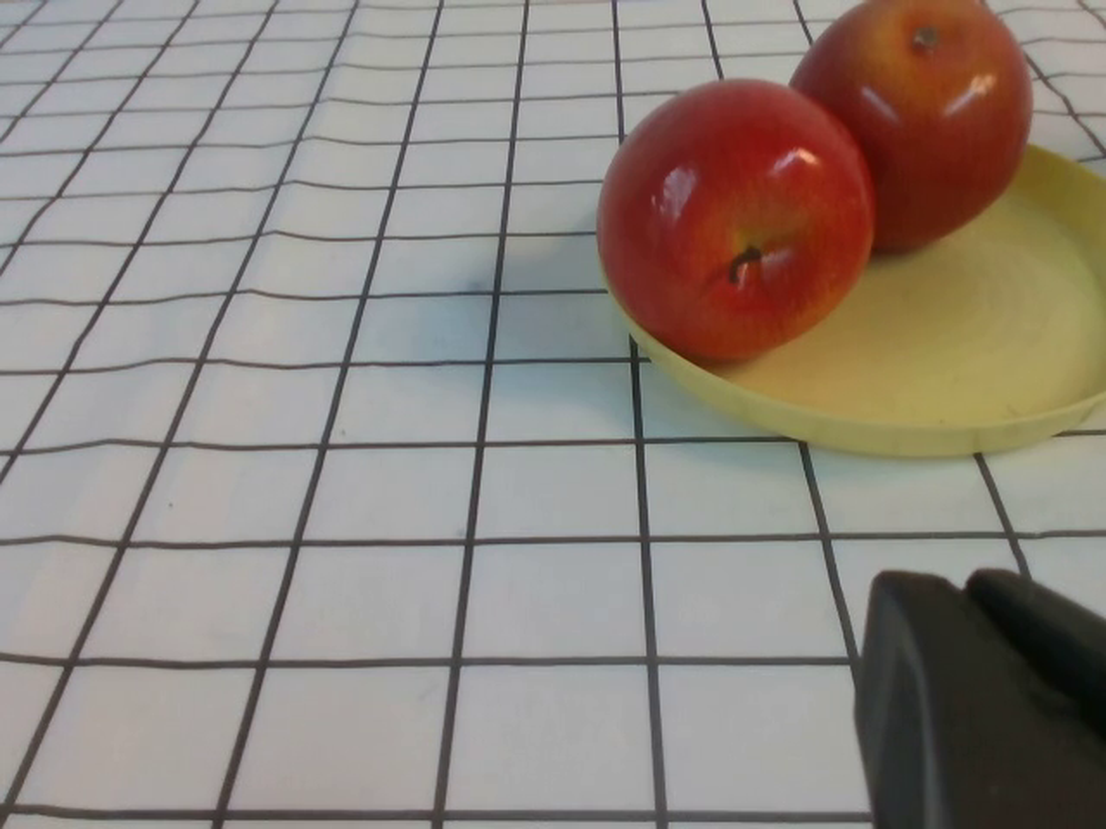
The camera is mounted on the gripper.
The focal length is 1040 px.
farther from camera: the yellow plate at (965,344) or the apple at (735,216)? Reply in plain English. Between the yellow plate at (965,344) and the apple at (735,216), the more distant from the lens is the yellow plate.
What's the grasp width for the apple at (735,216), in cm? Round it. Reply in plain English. The width of the apple at (735,216) is 8 cm.
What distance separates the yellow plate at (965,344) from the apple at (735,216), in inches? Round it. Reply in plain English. In the real scene, the yellow plate at (965,344) and the apple at (735,216) are separated by 4 in, point to point.
